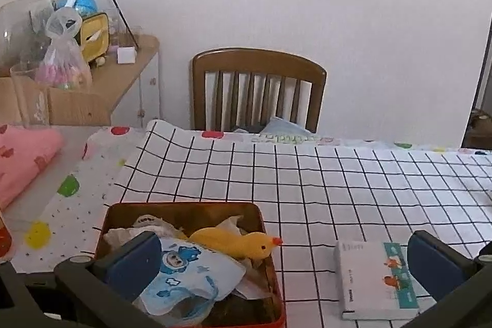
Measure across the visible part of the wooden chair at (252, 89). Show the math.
Actual size ≈ 45.4 cm
Edges: (190, 89), (324, 91)
Size in pixels = √((324 − 190)² + (91 − 89)²) = 134 px
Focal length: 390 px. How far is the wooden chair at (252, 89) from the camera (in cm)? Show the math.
Depth = focal length × actual size / size in pixels = 390 × 45.4 / 134 = 132.1 cm
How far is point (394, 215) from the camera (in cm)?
55.8
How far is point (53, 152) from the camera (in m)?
0.582
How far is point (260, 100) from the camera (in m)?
1.343
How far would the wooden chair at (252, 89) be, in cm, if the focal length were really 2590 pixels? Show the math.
Depth = focal length × actual size / size in pixels = 2590 × 45.4 / 134 = 877.5 cm
